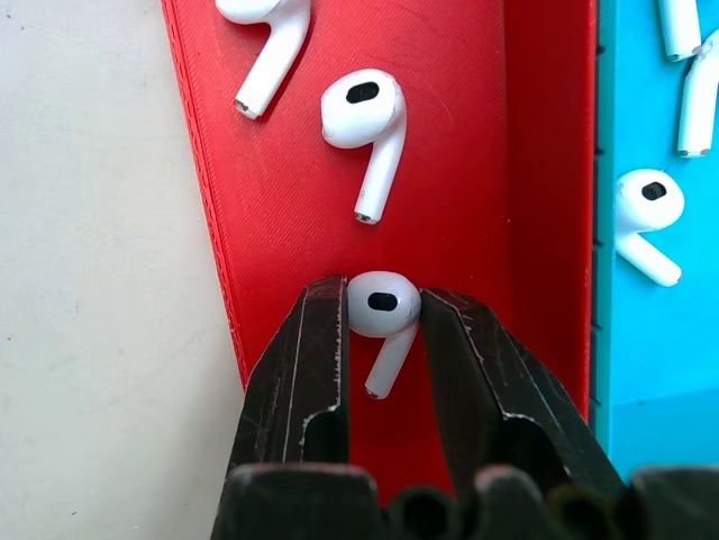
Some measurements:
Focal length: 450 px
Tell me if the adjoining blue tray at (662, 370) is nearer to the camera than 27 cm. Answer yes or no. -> yes
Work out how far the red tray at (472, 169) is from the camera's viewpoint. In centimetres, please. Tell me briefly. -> Depth: 10.4 cm.
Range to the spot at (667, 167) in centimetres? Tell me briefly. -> Around 10.8 cm.
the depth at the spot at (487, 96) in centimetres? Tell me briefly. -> 10.1 cm from the camera.
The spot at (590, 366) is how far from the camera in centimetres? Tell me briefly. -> That's 8.3 cm.
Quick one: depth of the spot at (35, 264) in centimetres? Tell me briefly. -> About 10.3 cm.
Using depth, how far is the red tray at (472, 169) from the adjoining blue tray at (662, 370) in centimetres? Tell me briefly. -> approx 7.9 cm
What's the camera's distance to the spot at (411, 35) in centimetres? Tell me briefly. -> Somewhere near 9.6 cm.
